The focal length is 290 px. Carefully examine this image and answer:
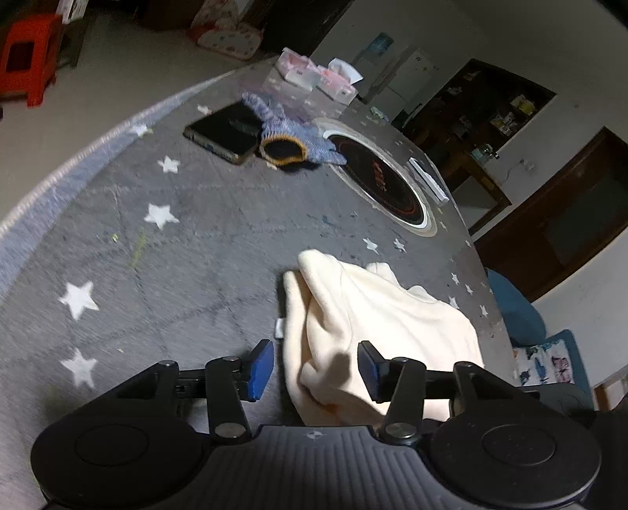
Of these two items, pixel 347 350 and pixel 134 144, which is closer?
pixel 347 350

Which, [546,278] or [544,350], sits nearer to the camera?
[544,350]

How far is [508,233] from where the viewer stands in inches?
86.26

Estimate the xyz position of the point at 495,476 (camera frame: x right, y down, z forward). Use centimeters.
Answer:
(3.5, 3.9, 3.8)

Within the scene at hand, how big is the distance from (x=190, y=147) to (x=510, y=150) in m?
3.239

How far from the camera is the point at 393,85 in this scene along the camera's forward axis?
3652 millimetres

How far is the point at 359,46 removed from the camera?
139.01 inches

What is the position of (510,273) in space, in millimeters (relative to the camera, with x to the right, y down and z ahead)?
(1674, -19, 2111)

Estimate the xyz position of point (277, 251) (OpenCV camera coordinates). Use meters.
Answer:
(-0.032, -0.020, 0.245)

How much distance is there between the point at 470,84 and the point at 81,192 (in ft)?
16.458

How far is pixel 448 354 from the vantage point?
0.269 metres

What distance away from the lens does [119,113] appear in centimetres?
115.2

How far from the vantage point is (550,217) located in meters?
1.943

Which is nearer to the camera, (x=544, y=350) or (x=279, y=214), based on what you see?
(x=279, y=214)

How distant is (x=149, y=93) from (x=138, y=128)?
1.797 m

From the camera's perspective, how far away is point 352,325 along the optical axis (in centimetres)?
19.4

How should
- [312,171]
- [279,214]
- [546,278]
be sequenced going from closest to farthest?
[279,214] → [312,171] → [546,278]

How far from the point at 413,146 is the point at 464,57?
14.524 feet

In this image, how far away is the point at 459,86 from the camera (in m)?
3.552

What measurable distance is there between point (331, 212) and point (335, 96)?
0.552m

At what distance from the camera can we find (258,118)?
1.149ft

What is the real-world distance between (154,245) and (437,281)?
14.49 inches

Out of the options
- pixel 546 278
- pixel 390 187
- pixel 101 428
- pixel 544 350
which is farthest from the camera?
pixel 546 278
